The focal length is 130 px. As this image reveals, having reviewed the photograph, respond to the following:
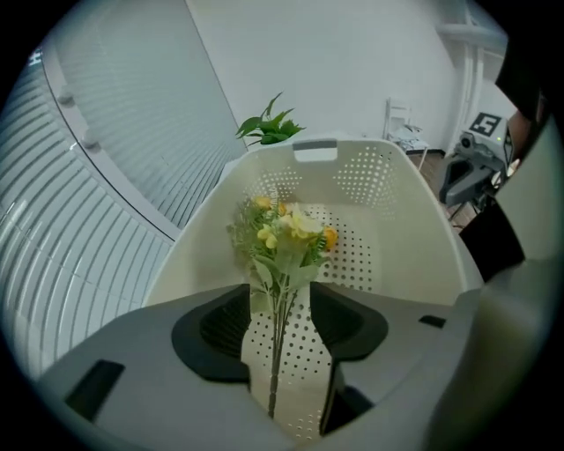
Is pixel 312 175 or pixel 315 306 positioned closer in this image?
pixel 315 306

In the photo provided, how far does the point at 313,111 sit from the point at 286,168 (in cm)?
130.8

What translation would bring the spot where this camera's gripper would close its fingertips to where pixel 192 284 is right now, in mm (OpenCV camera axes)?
(-109, 18, 18)

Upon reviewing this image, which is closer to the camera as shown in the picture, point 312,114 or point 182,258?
point 182,258

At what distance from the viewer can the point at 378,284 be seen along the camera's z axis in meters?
0.16

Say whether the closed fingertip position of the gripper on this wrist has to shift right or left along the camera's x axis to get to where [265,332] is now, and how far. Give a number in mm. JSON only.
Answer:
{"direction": "left", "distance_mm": 30}

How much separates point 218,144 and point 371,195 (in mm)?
711

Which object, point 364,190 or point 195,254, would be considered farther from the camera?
point 364,190

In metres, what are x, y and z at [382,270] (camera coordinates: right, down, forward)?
(0.154, 0.072, 0.165)

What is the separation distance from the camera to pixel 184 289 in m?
0.12

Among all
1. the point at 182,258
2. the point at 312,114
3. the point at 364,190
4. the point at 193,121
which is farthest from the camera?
the point at 312,114

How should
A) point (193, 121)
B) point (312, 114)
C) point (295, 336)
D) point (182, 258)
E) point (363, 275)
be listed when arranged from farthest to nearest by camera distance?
1. point (312, 114)
2. point (193, 121)
3. point (363, 275)
4. point (295, 336)
5. point (182, 258)

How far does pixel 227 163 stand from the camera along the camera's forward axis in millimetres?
609

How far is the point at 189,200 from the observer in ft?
1.18

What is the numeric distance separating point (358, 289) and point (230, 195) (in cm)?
23.9

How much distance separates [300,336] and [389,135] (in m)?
2.04

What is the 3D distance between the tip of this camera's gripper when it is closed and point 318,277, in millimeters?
105

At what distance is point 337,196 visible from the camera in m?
0.25

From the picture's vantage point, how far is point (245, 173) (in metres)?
0.22

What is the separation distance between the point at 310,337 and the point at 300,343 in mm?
16

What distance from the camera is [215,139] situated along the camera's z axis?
1.827 feet

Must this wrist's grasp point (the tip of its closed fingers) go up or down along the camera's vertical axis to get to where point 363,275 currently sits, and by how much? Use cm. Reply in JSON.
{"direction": "down", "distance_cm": 2.8}

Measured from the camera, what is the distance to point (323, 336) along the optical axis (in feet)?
0.24

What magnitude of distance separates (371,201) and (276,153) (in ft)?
0.65

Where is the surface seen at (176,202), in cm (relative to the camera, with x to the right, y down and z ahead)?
(-28.7, -5.8, 31.1)

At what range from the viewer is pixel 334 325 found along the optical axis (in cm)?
6.3

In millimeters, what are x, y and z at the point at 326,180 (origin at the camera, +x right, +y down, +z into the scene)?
(86, -80, 234)
